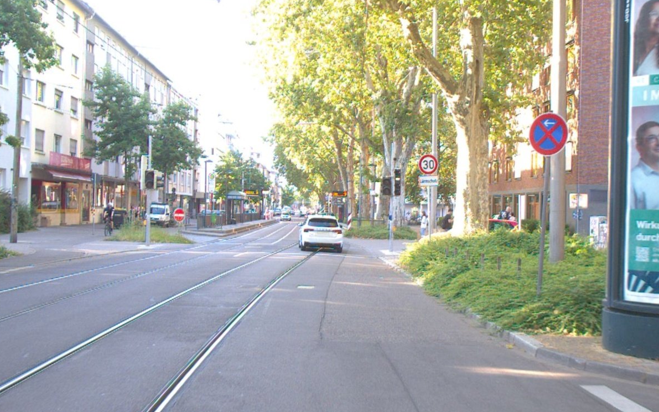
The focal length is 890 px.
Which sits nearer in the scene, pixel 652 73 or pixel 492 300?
pixel 652 73

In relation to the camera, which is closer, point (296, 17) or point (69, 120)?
point (296, 17)

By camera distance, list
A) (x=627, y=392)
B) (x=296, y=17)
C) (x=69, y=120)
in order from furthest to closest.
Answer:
(x=69, y=120) > (x=296, y=17) > (x=627, y=392)

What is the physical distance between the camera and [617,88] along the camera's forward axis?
32.7 ft

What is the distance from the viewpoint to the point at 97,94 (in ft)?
229

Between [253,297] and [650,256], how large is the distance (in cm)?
822

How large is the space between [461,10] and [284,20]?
19.7ft

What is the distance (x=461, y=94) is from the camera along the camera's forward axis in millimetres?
27974

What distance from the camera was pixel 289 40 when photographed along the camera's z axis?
28659 millimetres

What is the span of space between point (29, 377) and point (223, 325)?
13.7ft

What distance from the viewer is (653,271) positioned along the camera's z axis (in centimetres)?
962

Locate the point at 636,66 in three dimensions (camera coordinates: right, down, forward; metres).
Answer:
(3.41, -1.47, 9.84)

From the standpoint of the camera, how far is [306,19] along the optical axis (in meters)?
28.9

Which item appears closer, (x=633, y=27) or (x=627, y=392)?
(x=627, y=392)

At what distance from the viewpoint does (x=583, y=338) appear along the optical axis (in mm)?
10984

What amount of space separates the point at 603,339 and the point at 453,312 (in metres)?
4.42

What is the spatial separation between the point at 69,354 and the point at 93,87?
5363cm

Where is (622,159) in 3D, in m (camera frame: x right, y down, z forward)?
(3.29, -0.49, 9.95)

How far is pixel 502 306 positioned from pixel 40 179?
47543mm

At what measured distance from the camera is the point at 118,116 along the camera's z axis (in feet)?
195

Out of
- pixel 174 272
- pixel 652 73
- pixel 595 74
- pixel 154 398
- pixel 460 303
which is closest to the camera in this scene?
pixel 154 398

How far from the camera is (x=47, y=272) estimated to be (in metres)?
21.7

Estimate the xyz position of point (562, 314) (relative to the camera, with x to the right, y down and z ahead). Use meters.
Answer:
(3.12, 1.38, 11.86)
